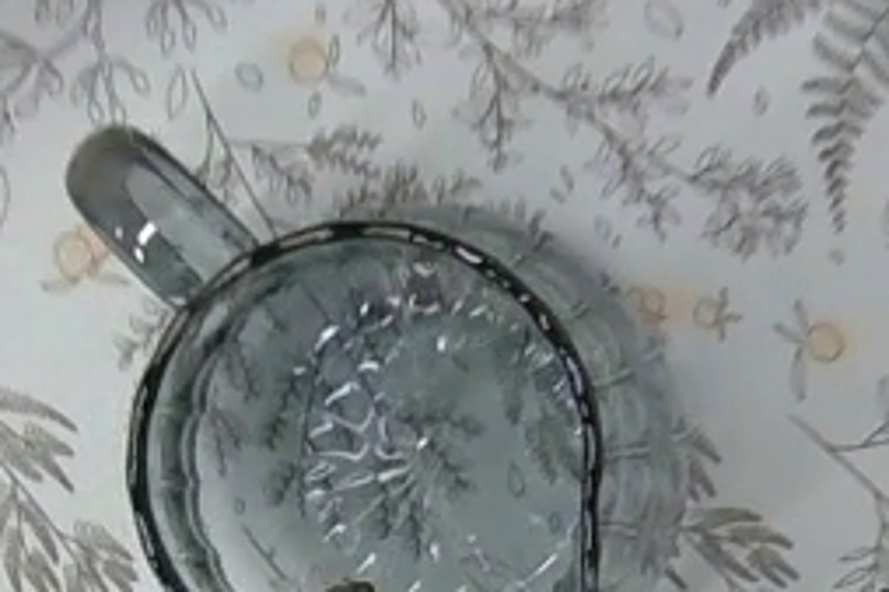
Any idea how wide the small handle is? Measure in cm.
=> 1.8 cm
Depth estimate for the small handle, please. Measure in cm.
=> 23.0 cm
